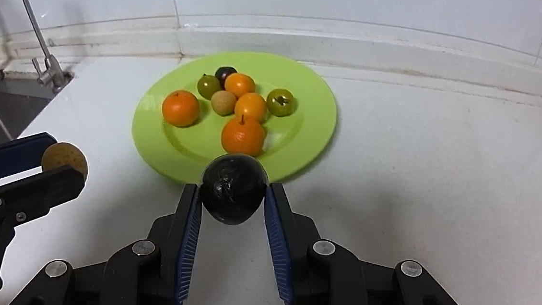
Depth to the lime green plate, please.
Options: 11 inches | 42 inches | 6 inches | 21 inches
11 inches
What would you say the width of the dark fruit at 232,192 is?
1 inch
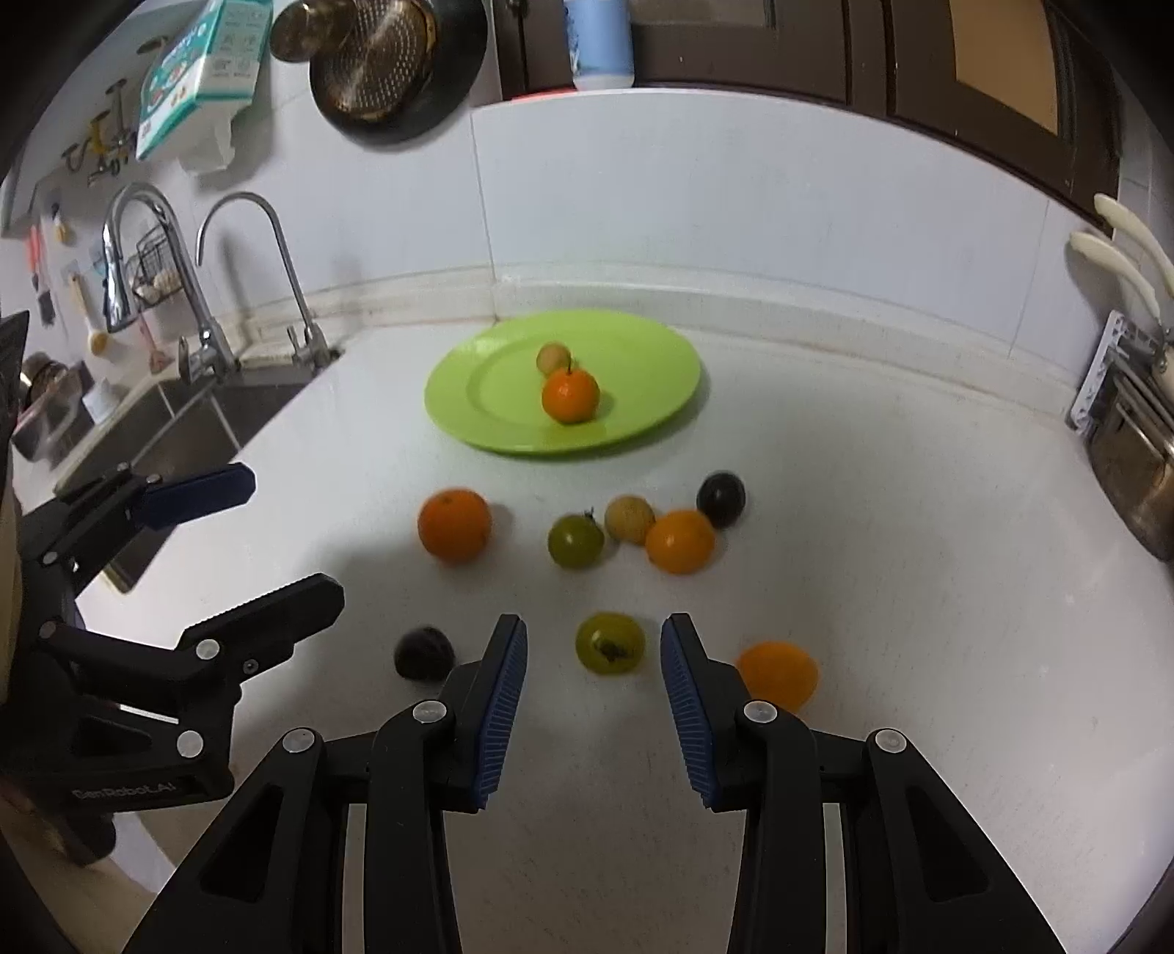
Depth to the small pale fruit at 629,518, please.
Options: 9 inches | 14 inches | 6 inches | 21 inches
9 inches
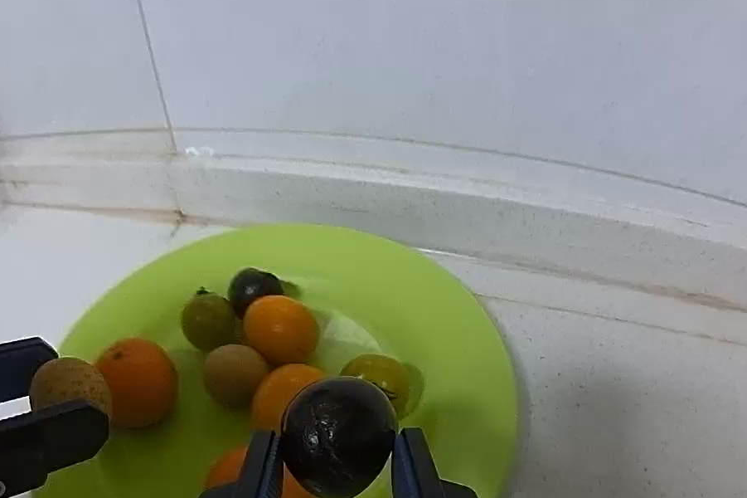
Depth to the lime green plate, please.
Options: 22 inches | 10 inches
10 inches
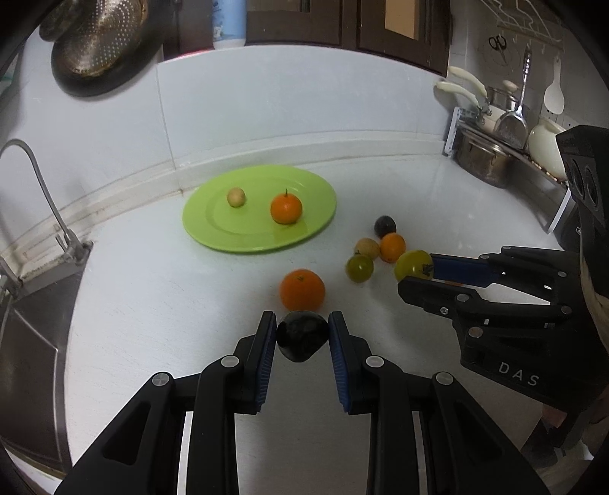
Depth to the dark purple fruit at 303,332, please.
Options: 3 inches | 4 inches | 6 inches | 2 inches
4 inches
